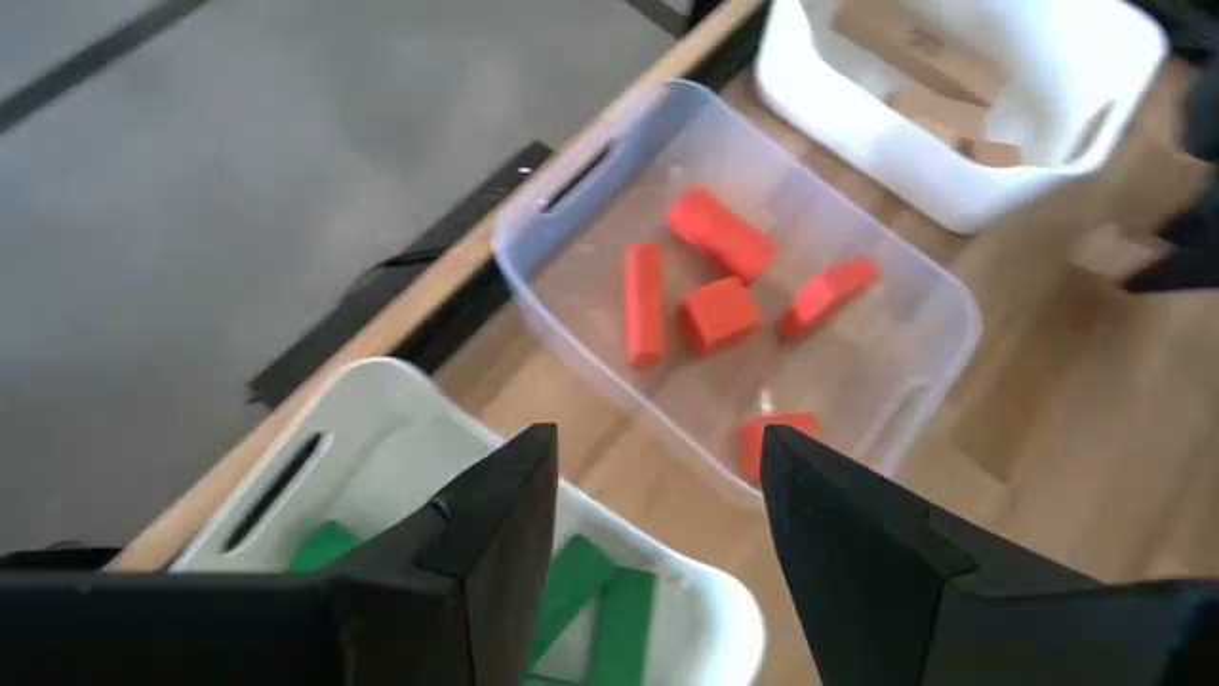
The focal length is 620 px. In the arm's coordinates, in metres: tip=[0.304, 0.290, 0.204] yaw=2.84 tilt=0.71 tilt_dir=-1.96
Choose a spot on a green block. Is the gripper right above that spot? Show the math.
Green block: pixel (629, 593)
Going straight down, the gripper lands at: (607, 533)
Gap right in the image ~ 0.011 m
Gap up in the image ~ -0.027 m
Image right, in the arm's axes = (cos(yaw), sin(yaw)) = (cos(2.84), sin(2.84)) = (-0.955, 0.297)
Image up, in the arm's axes = (-sin(yaw), cos(yaw)) = (-0.297, -0.955)
Move = gap right * image right + gap up * image up = 0.011 * (-0.955, 0.297) + (-0.027) * (-0.297, -0.955) = (-0.002, 0.029) m
New position = tip + move = (0.304, 0.290) + (-0.002, 0.029) = (0.302, 0.319) m
Distance to move = sqrt((-0.002)**2 + 0.029**2) = 0.029 m
Lined up (within 0.02 m)? 0.029 >= 0.02, so no
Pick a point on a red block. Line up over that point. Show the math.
Red block: pixel (717, 315)
Going straight down, the gripper lands at: (607, 533)
Gap right in the image ~ 0.056 m
Gap up in the image ~ 0.109 m
Image right, in the arm's axes = (cos(yaw), sin(yaw)) = (cos(2.84), sin(2.84)) = (-0.955, 0.297)
Image up, in the arm's axes = (-sin(yaw), cos(yaw)) = (-0.297, -0.955)
Move = gap right * image right + gap up * image up = 0.056 * (-0.955, 0.297) + 0.109 * (-0.297, -0.955) = (-0.086, -0.087) m
New position = tip + move = (0.304, 0.290) + (-0.086, -0.087) = (0.218, 0.203) m
Distance to move = sqrt((-0.086)**2 + (-0.087)**2) = 0.122 m
Lined up to begin with (within 0.02 m)? 0.122 >= 0.02, so no
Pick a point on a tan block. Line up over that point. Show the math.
Tan block: pixel (890, 31)
Going straight down, the gripper lands at: (607, 533)
Gap right in the image ~ 0.196 m
Gap up in the image ~ 0.334 m
Image right, in the arm's axes = (cos(yaw), sin(yaw)) = (cos(2.84), sin(2.84)) = (-0.955, 0.297)
Image up, in the arm's axes = (-sin(yaw), cos(yaw)) = (-0.297, -0.955)
Move = gap right * image right + gap up * image up = 0.196 * (-0.955, 0.297) + 0.334 * (-0.297, -0.955) = (-0.286, -0.261) m
New position = tip + move = (0.304, 0.290) + (-0.286, -0.261) = (0.018, 0.029) m
Distance to move = sqrt((-0.286)**2 + (-0.261)**2) = 0.387 m
Lined up to begin with (within 0.02 m)? 0.387 >= 0.02, so no
